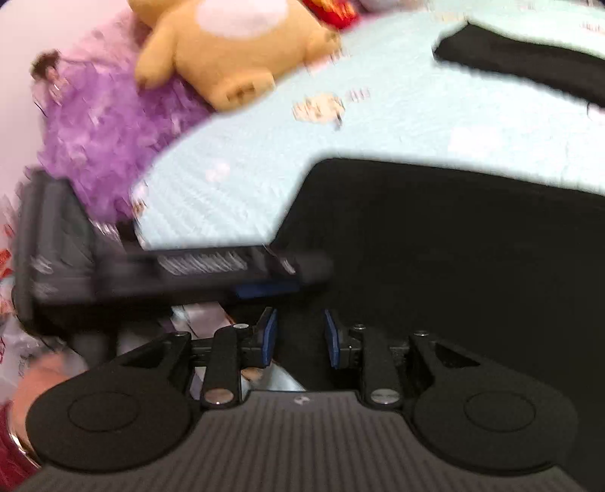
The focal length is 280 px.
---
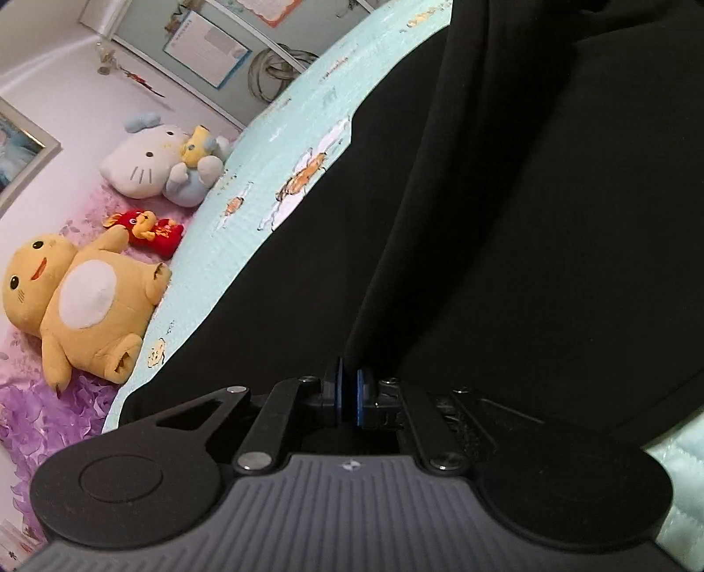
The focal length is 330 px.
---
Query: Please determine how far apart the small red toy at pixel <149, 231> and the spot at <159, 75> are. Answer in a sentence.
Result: The segment joining the small red toy at pixel <149, 231> and the spot at <159, 75> has a length of 185.7 cm.
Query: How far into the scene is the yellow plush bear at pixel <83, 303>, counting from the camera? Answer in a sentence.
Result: As far as I can tell, the yellow plush bear at pixel <83, 303> is 72.6 cm from the camera.
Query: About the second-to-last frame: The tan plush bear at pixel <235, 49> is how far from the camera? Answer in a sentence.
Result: The camera's distance to the tan plush bear at pixel <235, 49> comes out to 54.5 cm.
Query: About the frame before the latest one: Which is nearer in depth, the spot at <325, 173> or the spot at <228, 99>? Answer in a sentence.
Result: In the comparison between the spot at <325, 173> and the spot at <228, 99>, the closer to the camera is the spot at <325, 173>.
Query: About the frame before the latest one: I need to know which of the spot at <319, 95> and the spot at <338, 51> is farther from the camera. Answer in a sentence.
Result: Of the spot at <319, 95> and the spot at <338, 51>, the more remote from the camera is the spot at <338, 51>.
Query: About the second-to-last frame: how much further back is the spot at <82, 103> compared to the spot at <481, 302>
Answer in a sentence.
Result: Subtracting the depth of the spot at <481, 302> from that of the spot at <82, 103> gives 38.9 cm.
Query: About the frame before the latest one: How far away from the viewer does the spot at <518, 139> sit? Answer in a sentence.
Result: Along the camera's viewing axis, the spot at <518, 139> is 21.0 cm out.
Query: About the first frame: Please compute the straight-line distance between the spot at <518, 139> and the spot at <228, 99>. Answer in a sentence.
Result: A string stretched from the spot at <518, 139> to the spot at <228, 99> would measure 60.7 cm.
